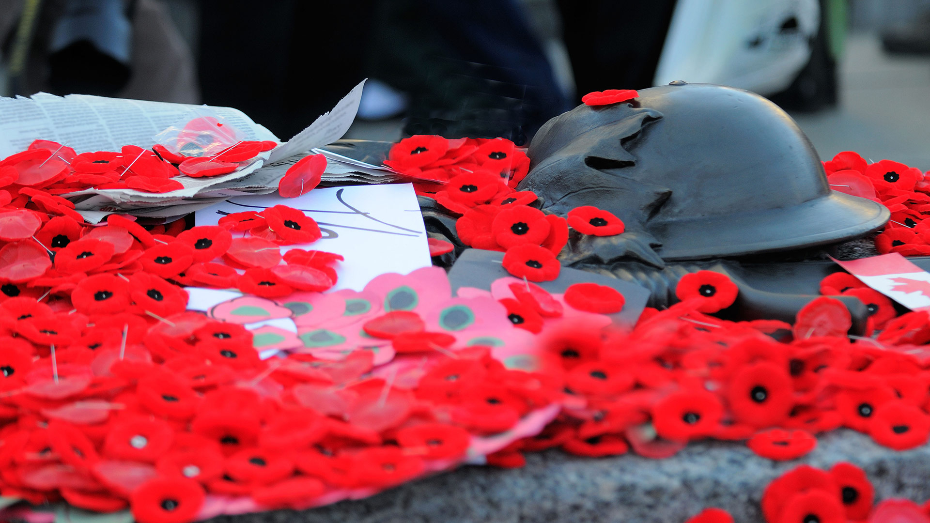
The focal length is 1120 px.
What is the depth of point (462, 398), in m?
0.697
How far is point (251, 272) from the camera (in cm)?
82.1
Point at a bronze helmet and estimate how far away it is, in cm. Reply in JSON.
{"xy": [697, 173], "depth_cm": 88.7}
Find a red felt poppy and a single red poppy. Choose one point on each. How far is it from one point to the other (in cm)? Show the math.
Red felt poppy: pixel (687, 415), depth ~ 69.9 cm
Single red poppy: pixel (782, 444), depth ~ 70.0 cm
Offset in the image plane ~ 6.2 cm
Depth offset = 70.0 - 69.9 = 0.1 cm
Total distance = sqrt(offset in the image plane**2 + depth offset**2) = sqrt(6.2**2 + 0.1**2) = 6.2 cm
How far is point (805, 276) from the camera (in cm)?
86.4
